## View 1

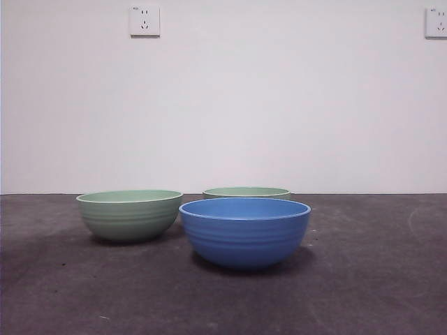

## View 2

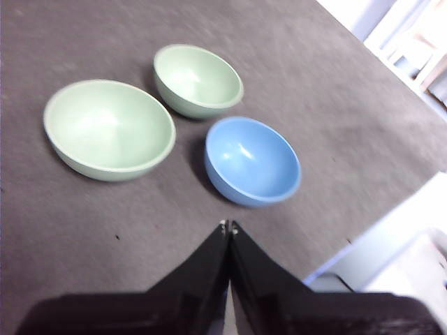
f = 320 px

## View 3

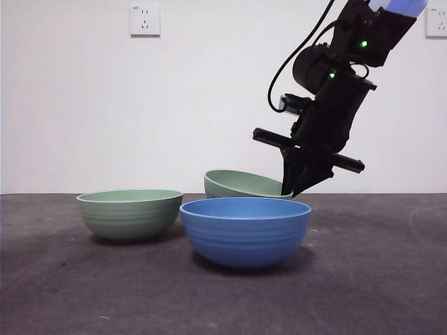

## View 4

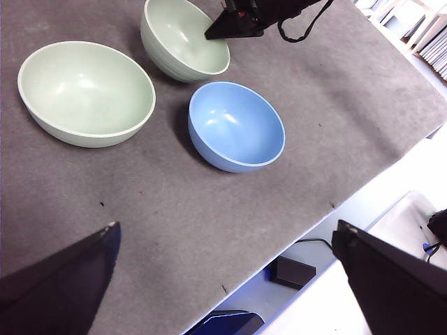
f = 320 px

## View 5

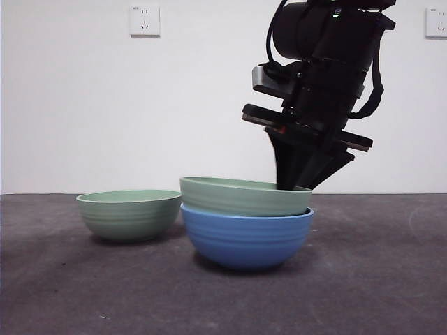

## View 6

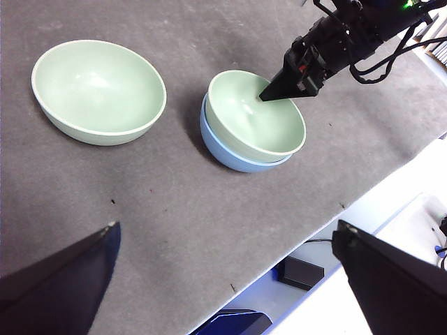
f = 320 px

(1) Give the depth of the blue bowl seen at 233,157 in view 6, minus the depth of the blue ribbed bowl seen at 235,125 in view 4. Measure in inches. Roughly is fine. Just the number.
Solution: -4
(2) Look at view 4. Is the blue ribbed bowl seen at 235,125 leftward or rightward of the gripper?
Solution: right
